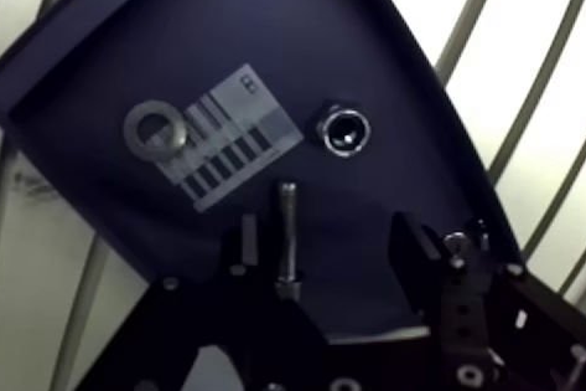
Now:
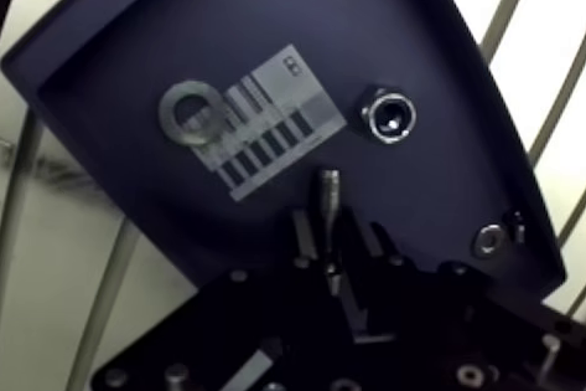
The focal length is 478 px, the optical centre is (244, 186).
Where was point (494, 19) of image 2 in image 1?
[456, 31]
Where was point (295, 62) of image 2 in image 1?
[251, 81]
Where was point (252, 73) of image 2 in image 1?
[210, 92]
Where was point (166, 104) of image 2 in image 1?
[130, 123]
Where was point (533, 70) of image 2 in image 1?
[496, 80]
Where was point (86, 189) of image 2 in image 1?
[60, 201]
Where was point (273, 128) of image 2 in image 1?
[232, 143]
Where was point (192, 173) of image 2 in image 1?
[157, 186]
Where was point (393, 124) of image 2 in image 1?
[348, 139]
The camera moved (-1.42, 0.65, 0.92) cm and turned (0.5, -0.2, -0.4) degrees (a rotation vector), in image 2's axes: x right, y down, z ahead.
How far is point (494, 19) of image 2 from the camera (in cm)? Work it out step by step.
Same point in image 1: (456, 31)
Lens distortion: too large to triangulate
Depth ~ 16.7 cm
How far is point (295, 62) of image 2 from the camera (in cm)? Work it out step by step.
Same point in image 1: (251, 81)
Lens distortion: small
With the camera's turn undone = (251, 81) rotated by (-0.5, 0.2, 0.4) degrees = (253, 85)
Parallax in x = 253 - 295 = -42 px
Pixels from centre = 253 - 244 = 9 px
Depth = (focal length * move right - pixels from centre * move ahead) / parallax = (478 * (-1.42) - 9 * 0.92) / (-42) = (-678.76 - 8.28) / (-42) = -687.04 / (-42) = 16.4 cm
